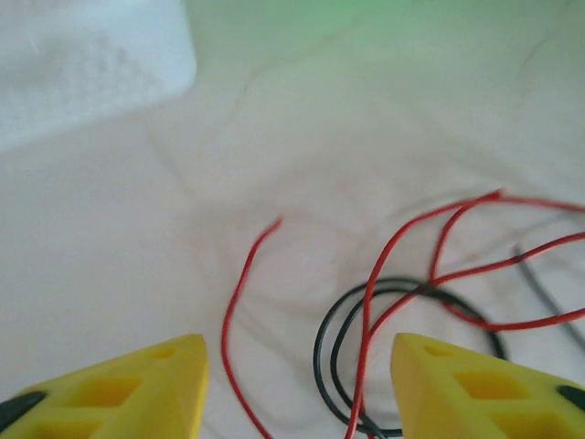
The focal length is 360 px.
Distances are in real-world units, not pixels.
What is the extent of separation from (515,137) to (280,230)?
0.449ft

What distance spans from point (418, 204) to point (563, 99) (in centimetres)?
9.8

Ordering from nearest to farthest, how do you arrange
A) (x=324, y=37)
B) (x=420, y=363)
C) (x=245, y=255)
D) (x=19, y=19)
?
1. (x=420, y=363)
2. (x=19, y=19)
3. (x=245, y=255)
4. (x=324, y=37)

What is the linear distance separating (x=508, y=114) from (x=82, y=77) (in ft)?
0.735

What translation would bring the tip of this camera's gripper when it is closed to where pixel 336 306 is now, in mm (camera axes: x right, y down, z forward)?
(21, 11, 93)

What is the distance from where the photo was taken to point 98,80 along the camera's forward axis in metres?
0.185

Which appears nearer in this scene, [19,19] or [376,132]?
[19,19]

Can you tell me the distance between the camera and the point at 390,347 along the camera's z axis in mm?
179

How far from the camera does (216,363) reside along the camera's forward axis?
191 mm

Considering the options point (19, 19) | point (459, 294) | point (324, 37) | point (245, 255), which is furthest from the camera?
point (324, 37)

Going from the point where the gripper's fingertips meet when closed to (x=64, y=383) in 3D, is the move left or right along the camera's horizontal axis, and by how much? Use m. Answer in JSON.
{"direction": "left", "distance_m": 0.045}

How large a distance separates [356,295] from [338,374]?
0.040 m

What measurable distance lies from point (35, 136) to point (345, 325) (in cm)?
23.1

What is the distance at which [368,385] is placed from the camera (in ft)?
0.580

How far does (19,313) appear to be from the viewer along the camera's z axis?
21.7 centimetres

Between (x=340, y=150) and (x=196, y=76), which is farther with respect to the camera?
(x=196, y=76)

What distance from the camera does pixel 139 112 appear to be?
235 mm

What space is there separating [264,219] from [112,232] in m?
0.095

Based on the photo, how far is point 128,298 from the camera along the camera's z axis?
0.681 feet

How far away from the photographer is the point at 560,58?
19.8cm

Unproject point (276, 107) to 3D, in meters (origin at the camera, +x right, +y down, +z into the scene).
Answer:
(-0.010, -0.068, 0.220)

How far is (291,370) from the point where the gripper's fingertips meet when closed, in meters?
0.100

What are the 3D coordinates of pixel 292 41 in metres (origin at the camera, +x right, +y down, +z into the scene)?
(0.000, -0.113, 0.228)

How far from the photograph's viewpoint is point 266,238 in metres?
0.202

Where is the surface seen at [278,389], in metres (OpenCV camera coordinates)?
(-0.008, 0.087, 0.183)

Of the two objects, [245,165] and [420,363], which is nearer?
[420,363]

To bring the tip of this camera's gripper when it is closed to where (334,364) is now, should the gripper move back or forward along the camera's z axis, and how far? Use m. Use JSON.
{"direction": "forward", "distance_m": 0.086}
